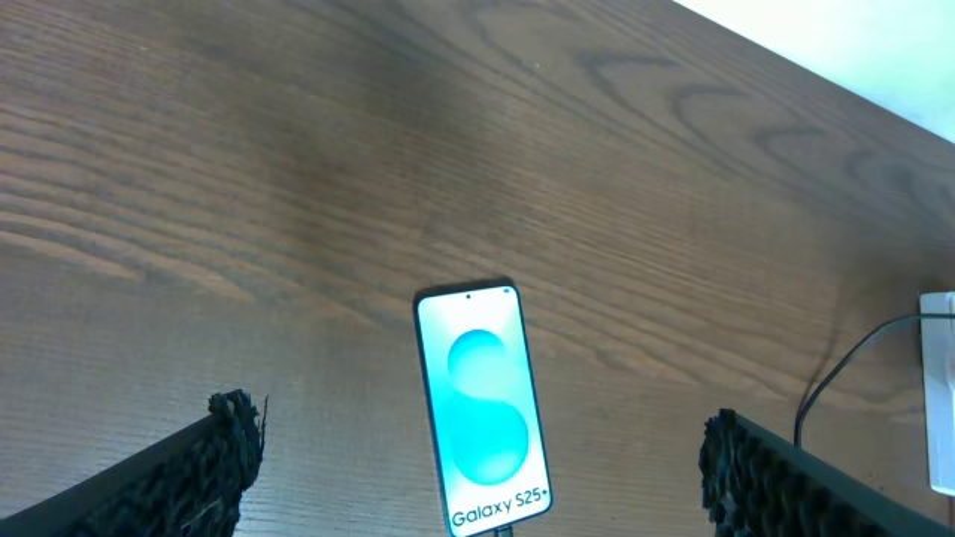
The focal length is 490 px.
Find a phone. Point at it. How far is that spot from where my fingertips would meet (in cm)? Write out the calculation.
Where the fingertips would meet: at (476, 440), depth ≈ 9.5 cm
Phone: at (469, 318), depth ≈ 32.6 cm
Ahead = object depth - fingertip depth = 32.6 - 9.5 = 23.1 cm
Right of the fingertips ≈ -0.7 cm
Down from the fingertips ≈ -0.1 cm
Straight-line distance = √(ahead² + right² + down²) = √(23.1² + (-0.7)² + (-0.1)²) = 23.1 cm
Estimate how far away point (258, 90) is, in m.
0.308
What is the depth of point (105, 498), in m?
0.063
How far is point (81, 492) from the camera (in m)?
0.063
